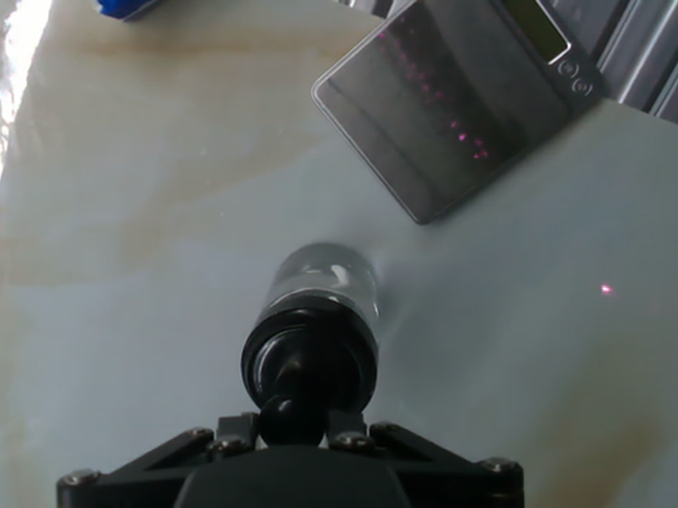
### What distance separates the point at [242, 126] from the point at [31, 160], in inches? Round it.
5 inches

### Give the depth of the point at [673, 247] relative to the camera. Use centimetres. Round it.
39 centimetres

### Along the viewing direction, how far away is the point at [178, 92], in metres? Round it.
0.38 metres

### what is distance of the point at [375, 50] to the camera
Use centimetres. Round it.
35 centimetres

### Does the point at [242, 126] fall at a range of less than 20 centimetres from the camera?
no

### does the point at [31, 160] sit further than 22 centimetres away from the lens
yes

